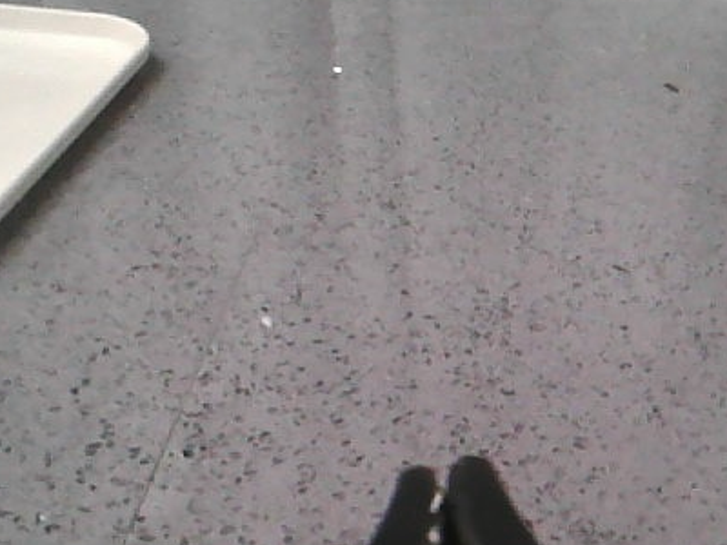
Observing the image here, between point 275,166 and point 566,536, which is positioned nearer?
point 566,536

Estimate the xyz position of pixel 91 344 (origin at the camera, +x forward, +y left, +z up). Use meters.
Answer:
(0.252, 0.074, -0.020)

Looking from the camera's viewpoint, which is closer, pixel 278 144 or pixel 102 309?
pixel 102 309

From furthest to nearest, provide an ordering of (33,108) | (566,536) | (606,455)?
(33,108), (606,455), (566,536)

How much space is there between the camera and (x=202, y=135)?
36.3cm

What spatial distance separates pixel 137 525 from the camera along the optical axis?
0.657 ft

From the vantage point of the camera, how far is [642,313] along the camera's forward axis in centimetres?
26.9

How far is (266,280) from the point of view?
0.917ft

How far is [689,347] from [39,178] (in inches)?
8.92

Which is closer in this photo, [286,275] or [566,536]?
[566,536]

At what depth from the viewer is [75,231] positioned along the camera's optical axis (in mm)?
300

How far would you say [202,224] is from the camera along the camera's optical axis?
30.6cm

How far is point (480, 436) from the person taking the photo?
22.4 cm

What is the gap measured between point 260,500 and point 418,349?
0.07 m

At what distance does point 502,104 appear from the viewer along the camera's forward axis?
401 millimetres

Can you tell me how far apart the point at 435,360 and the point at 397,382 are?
1.5 cm

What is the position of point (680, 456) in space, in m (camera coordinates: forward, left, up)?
(0.218, -0.079, -0.046)

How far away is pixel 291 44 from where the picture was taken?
454mm

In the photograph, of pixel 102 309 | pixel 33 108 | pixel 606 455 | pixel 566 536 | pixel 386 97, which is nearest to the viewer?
pixel 566 536

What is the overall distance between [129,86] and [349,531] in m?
0.26

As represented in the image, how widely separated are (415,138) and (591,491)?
0.19 m

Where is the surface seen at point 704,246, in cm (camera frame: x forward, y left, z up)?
(30.4, -11.9, 0.9)

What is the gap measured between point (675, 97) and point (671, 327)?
18.9 centimetres
